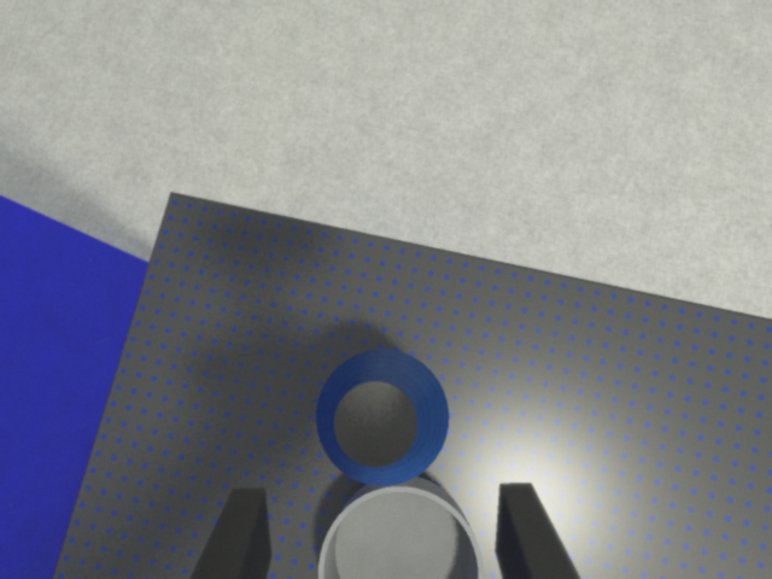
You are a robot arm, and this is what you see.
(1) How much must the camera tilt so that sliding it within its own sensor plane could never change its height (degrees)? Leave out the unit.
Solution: 10
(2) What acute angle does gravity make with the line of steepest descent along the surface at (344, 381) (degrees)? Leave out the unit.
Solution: 30
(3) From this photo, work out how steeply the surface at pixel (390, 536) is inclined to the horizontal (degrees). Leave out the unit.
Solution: 0
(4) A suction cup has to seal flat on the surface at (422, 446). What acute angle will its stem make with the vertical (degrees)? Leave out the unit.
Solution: 60
